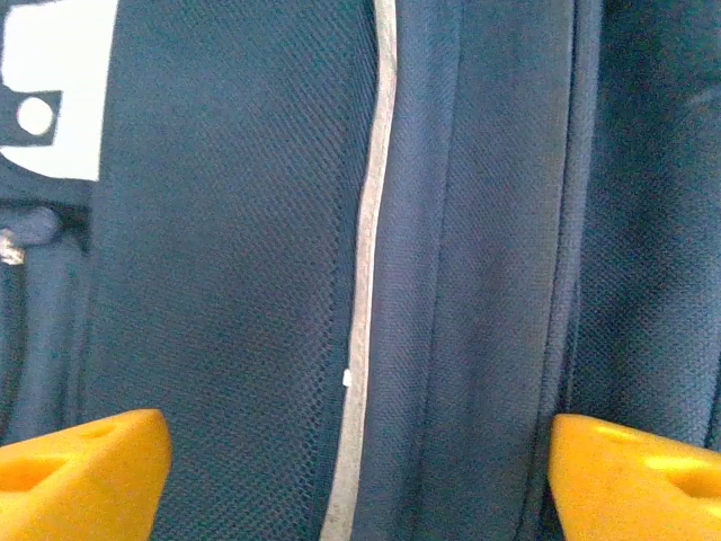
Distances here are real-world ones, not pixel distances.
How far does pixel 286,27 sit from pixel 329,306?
Approximately 2.9 inches.
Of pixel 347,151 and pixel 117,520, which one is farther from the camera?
Pixel 347,151.
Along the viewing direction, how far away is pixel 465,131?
Approximately 4.3 inches.
